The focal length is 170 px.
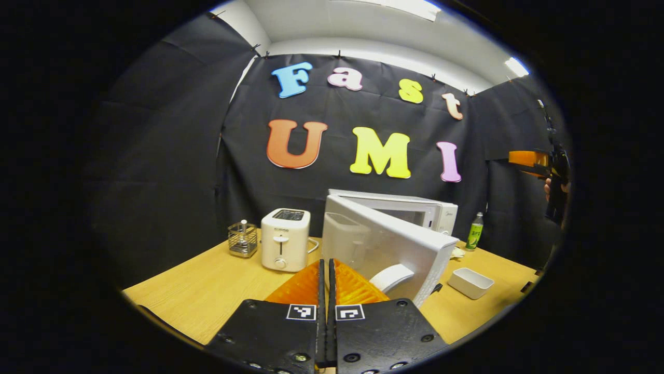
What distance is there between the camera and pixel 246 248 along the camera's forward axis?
40.5 centimetres

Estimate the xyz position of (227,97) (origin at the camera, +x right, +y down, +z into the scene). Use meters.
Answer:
(-0.571, -0.579, 0.659)

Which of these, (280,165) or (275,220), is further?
(280,165)

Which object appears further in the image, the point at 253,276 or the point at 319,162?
the point at 319,162

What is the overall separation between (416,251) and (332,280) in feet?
0.253

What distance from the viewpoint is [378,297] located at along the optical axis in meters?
0.078

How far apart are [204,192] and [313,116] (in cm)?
72.9

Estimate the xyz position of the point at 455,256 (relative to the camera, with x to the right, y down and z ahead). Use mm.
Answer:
(488, 294, 454)

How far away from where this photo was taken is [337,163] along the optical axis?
32.69 inches

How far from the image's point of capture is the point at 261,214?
2.556ft

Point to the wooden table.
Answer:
(207, 288)

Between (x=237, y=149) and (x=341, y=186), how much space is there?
589 mm

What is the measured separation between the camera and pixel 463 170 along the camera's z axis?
838mm

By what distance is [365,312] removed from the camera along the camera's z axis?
5.8cm

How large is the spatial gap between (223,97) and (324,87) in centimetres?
60.1

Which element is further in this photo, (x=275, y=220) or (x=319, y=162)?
(x=319, y=162)

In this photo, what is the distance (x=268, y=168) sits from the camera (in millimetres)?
781

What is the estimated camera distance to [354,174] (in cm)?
84.0
